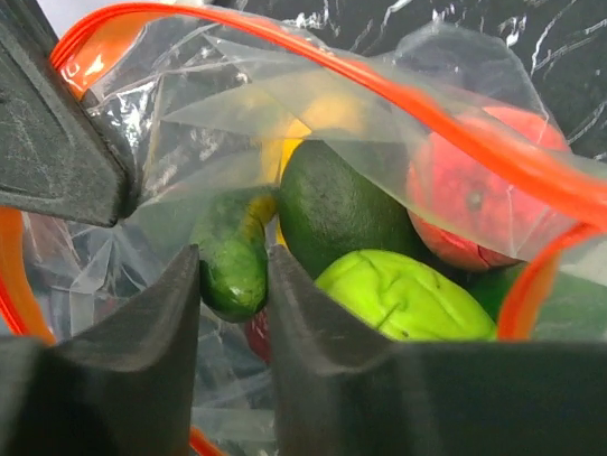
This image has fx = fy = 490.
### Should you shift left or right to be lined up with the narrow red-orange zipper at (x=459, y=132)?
right

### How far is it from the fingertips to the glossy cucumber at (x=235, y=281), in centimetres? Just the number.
2.1

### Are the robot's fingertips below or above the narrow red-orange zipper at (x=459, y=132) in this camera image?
below

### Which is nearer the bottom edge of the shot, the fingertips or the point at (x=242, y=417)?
the point at (x=242, y=417)

